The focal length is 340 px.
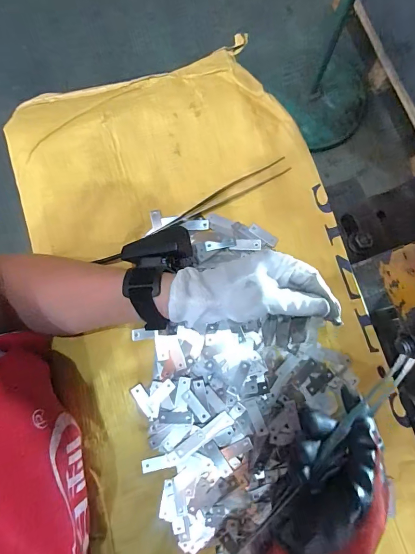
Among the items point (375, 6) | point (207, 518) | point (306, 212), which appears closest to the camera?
point (207, 518)

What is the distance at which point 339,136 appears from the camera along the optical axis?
45.83 inches

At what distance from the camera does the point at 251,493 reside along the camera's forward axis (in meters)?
0.336

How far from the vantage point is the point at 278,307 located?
0.925ft

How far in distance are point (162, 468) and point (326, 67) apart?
1.231m

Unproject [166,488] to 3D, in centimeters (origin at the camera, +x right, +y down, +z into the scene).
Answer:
(-4.1, 21.4, 34.2)

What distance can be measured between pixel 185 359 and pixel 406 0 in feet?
4.260

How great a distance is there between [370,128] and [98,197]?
109.8cm

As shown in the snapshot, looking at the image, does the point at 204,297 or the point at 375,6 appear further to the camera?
the point at 375,6

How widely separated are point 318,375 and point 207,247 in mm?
185

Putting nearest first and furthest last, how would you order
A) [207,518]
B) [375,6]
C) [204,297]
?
1. [204,297]
2. [207,518]
3. [375,6]

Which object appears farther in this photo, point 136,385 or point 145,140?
point 145,140

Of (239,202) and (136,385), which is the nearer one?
(136,385)

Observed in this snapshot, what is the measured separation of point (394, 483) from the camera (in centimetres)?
34.5

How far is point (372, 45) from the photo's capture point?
1.081 m

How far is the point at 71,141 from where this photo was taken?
40.2 cm

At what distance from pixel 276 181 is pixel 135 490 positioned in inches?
14.39

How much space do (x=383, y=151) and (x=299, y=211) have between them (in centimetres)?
96.8

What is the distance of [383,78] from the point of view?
110.9cm

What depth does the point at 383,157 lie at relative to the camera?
3.771ft

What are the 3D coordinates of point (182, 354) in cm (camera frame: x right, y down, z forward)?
(-2.7, 8.3, 36.5)

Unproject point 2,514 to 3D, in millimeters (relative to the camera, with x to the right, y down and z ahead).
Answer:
(-124, 143, 205)

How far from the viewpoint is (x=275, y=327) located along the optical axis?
0.321 metres
